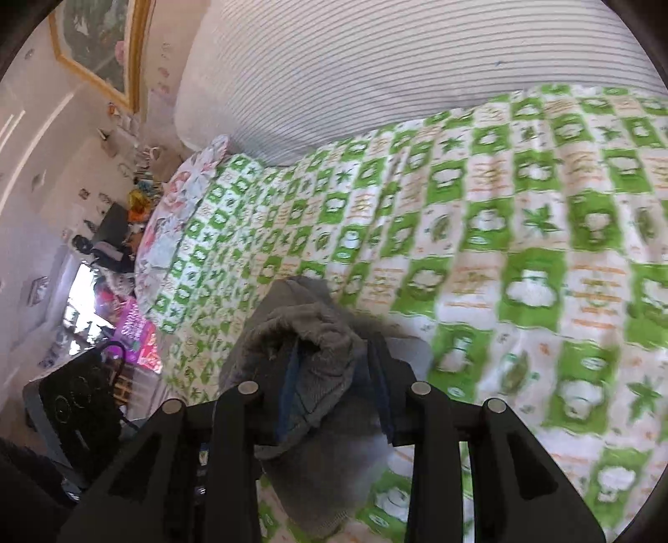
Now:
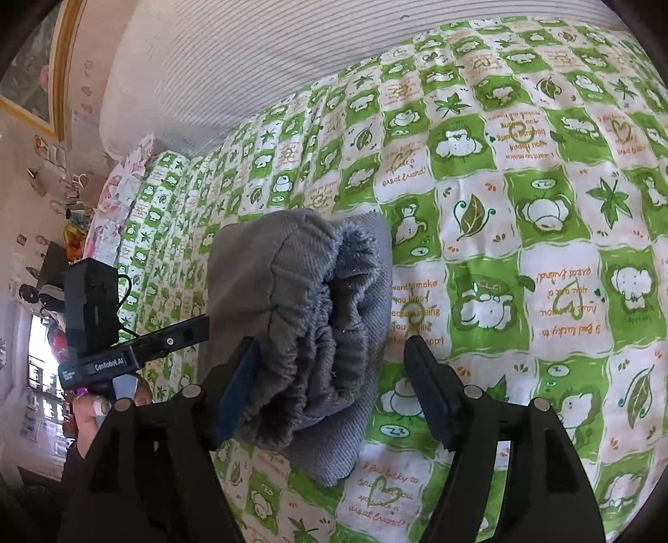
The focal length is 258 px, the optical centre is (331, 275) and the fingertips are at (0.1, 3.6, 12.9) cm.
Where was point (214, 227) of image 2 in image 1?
[275, 260]
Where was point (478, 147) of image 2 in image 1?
[550, 300]
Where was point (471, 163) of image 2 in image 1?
[537, 317]
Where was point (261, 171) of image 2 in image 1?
[331, 216]
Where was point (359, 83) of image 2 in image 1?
[447, 147]
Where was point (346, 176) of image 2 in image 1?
[413, 270]
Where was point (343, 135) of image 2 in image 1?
[420, 213]
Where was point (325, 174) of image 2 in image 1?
[393, 255]
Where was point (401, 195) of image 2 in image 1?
[460, 323]
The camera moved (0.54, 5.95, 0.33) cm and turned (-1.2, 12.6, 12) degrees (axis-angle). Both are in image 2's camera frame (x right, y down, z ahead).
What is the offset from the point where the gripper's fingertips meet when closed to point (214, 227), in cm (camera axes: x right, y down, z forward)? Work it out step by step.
Same point in image 1: (275, 260)
Lens distortion: too large to triangulate
Depth by eye ~ 31.7 cm
Right of the camera ~ -15.8 cm
Down from the camera ~ -6.5 cm
Offset = (right, down, depth) - fingertips = (-15.8, -6.5, 31.7) - (0.1, 3.6, 12.9) = (-15.9, -10.1, 18.8) cm
Is that point where the fingertips would close? no
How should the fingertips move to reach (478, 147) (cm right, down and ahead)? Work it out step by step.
Same point in image 1: (550, 300)
Lens distortion: too large to triangulate
Depth by eye ~ 11.2 cm
Right of the camera ~ 8.1 cm
Down from the camera ~ -7.1 cm
Offset = (right, down, depth) - fingertips = (8.1, -7.1, 11.2) - (0.1, 3.6, 12.9) = (8.0, -10.7, -1.7) cm
Is that point where the fingertips would close? no
